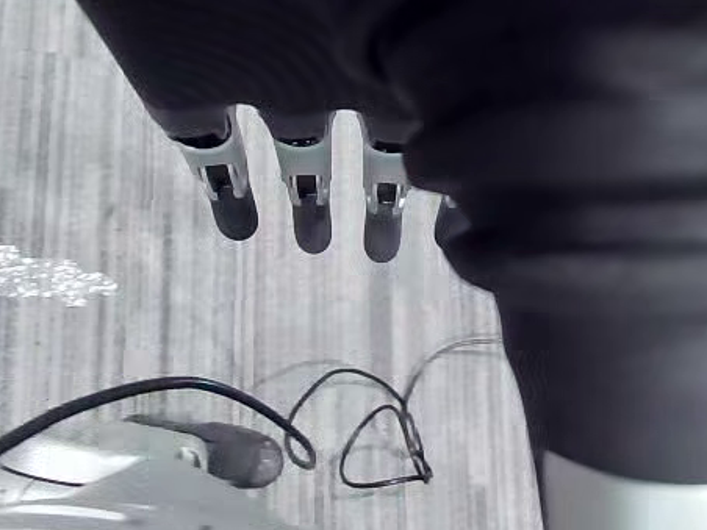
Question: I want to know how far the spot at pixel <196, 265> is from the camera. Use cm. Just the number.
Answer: 55

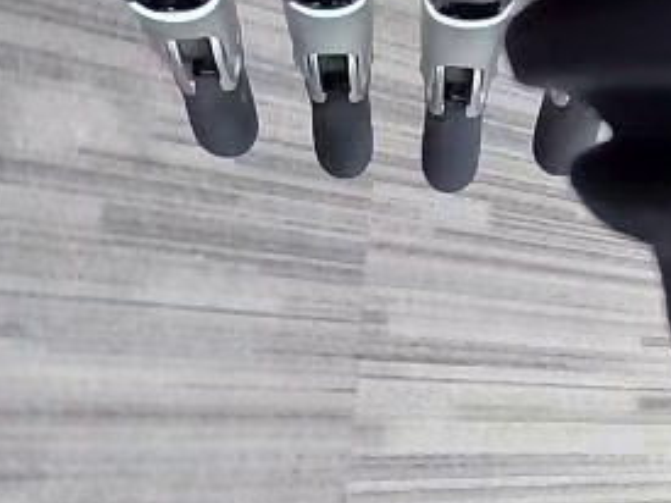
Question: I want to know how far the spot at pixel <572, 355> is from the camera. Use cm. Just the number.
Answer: 77

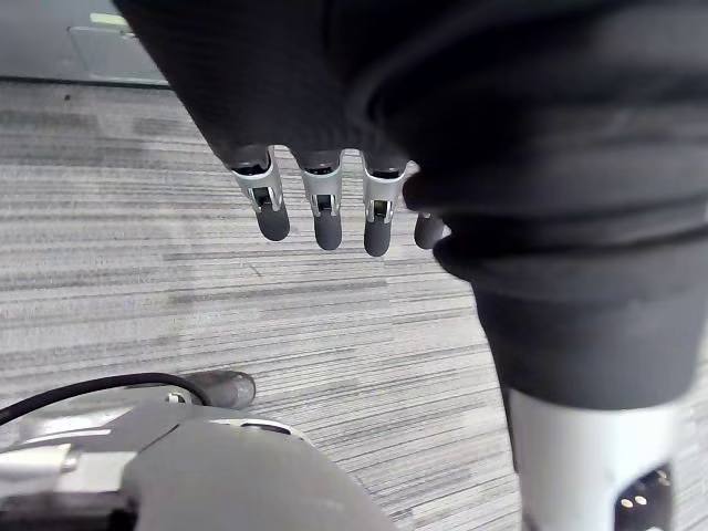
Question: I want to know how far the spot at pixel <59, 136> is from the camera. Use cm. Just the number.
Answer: 48

